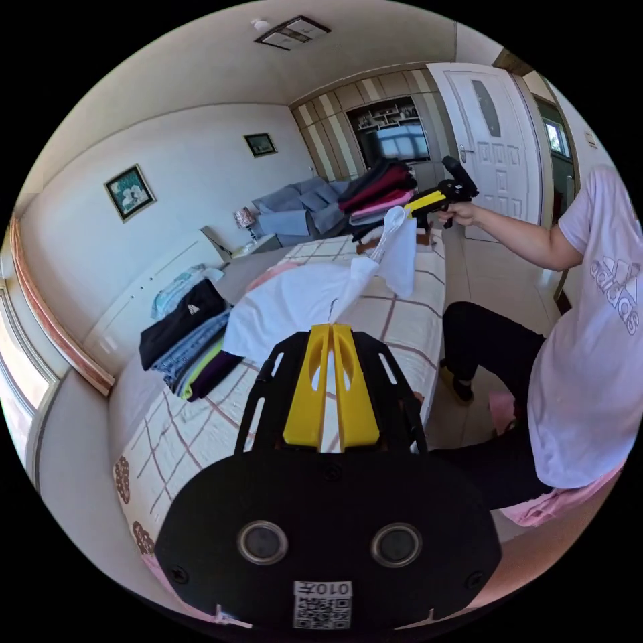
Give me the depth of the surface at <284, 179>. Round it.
The camera is 257 cm from the surface at <284, 179>.
